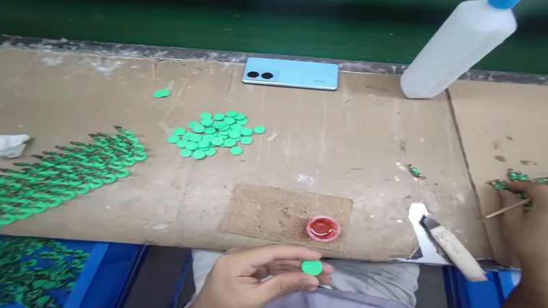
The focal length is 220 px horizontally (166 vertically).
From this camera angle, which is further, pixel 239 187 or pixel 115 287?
pixel 115 287

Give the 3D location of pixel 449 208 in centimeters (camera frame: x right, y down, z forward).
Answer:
(24.4, 10.1, 29.0)

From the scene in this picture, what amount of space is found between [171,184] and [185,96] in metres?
0.192

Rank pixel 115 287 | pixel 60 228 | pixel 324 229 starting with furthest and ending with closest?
pixel 115 287, pixel 60 228, pixel 324 229

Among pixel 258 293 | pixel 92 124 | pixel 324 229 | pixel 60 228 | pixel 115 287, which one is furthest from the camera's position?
pixel 115 287

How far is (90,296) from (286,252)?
41.0 cm

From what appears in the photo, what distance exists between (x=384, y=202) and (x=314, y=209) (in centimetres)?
9.9

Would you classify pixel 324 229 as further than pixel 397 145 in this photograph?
No

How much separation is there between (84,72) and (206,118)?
0.243 meters

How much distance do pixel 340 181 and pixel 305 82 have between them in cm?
22.9

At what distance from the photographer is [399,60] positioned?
435 millimetres

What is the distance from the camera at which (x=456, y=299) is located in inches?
16.40

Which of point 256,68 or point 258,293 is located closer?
point 258,293

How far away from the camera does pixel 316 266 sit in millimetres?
190

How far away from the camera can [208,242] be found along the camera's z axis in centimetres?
28.1

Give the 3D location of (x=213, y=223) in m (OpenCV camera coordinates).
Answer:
(-0.078, 0.121, 0.293)

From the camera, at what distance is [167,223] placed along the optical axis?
29.7cm

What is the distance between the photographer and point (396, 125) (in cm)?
35.6

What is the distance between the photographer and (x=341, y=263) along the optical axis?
0.395m

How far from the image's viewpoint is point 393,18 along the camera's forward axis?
0.468 meters

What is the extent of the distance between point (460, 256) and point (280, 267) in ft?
0.751

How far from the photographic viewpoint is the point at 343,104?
37.7 centimetres

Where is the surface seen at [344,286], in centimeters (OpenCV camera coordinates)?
(12.0, 29.8, 35.5)
